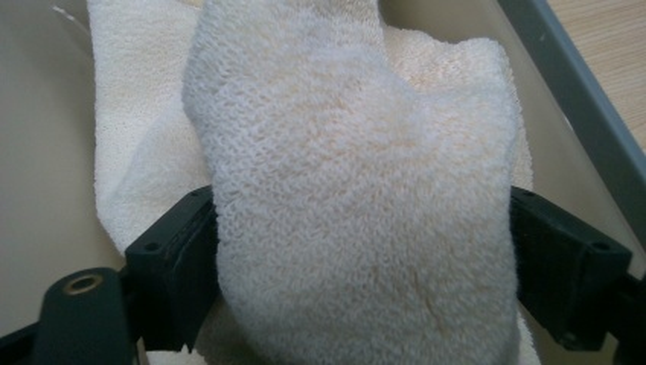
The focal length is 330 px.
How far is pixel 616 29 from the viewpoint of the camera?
0.207 m

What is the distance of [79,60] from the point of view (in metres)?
0.177

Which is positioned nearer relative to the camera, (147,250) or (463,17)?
(147,250)

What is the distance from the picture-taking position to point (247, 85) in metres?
0.074

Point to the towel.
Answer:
(351,189)

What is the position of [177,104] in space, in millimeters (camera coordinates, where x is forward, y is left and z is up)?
(150, 66, 36)

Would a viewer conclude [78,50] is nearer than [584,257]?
No

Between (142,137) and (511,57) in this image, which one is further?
(142,137)

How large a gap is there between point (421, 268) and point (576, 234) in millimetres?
33

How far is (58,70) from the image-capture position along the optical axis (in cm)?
15.7

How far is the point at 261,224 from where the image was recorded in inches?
2.90

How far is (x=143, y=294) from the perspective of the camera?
0.215 feet

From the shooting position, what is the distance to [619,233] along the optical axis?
102 millimetres

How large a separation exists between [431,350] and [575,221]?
4.3cm

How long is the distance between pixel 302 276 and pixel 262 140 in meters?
0.031

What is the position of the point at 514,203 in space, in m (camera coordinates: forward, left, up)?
(0.082, -0.048, -0.005)

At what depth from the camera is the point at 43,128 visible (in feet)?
0.448

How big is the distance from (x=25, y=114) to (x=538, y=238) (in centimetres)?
18.0
